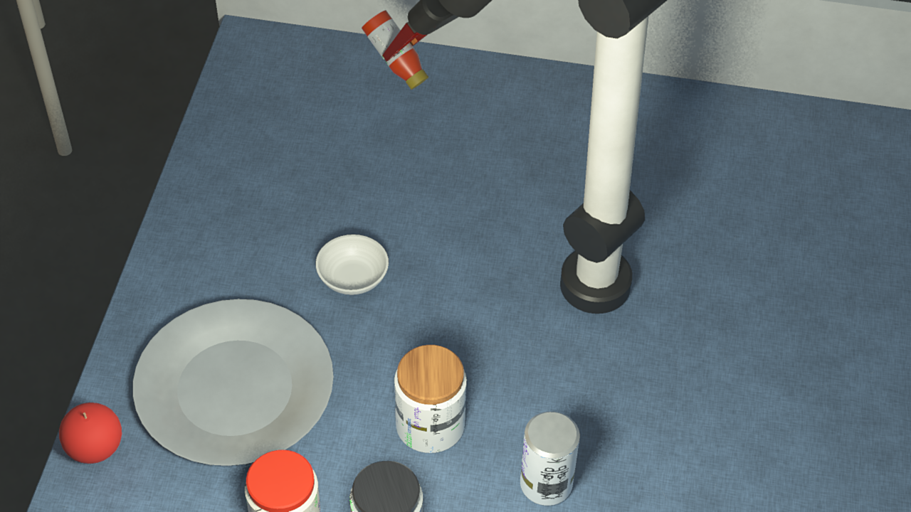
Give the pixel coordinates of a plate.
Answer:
(233,382)

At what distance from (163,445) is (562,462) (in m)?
0.505

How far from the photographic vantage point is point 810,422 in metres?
2.034

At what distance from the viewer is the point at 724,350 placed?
6.899 feet

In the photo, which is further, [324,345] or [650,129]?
[650,129]

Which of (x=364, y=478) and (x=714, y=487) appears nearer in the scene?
(x=364, y=478)

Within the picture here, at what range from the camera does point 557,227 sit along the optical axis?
2231mm

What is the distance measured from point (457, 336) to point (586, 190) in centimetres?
27.7

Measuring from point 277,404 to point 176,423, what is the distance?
0.427 feet

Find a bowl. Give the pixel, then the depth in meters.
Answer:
(351, 264), 2.179 meters

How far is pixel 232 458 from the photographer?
1.966 metres

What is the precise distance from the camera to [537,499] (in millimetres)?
1941

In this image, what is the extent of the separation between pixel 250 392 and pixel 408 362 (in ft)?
0.797

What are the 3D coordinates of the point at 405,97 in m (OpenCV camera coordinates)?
(-0.076, -0.241, 2.384)

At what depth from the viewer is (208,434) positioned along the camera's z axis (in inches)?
78.89

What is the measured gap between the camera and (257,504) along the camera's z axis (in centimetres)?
185.0

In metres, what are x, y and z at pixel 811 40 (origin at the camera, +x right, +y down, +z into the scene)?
(0.525, -0.318, 2.314)

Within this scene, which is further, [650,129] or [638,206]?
[650,129]

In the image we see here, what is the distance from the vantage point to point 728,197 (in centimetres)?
227.0
